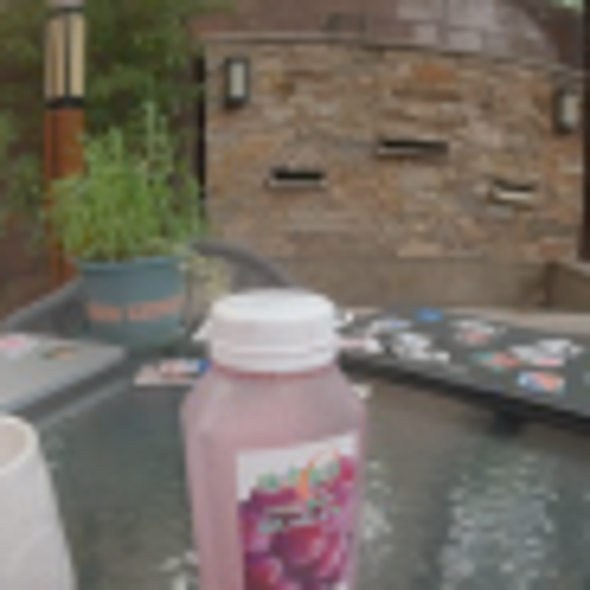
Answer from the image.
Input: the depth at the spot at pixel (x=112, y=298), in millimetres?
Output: It's roughly 679 mm from the lens.
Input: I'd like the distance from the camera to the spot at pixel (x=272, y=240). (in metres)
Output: It's 3.335 m away.
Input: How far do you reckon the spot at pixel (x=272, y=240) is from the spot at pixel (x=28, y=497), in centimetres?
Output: ~314.5 cm
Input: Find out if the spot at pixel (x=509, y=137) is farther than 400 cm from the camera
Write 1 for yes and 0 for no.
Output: 0
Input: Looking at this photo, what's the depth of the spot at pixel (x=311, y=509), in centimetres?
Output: Close to 16.9 cm.
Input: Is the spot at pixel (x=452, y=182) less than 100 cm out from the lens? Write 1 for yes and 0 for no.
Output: 0
